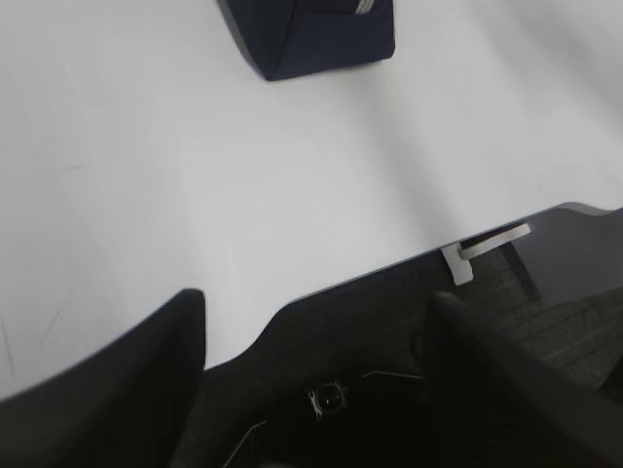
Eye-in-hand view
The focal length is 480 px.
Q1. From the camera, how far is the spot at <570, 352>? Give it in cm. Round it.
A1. 119cm.

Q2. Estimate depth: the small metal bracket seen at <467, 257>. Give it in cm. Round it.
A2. 118cm.

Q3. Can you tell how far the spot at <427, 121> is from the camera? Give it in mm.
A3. 474mm.

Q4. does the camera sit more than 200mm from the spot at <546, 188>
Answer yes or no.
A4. Yes.

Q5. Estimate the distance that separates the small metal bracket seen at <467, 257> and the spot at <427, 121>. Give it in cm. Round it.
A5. 78cm.

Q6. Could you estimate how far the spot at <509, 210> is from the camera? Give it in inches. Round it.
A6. 18in.

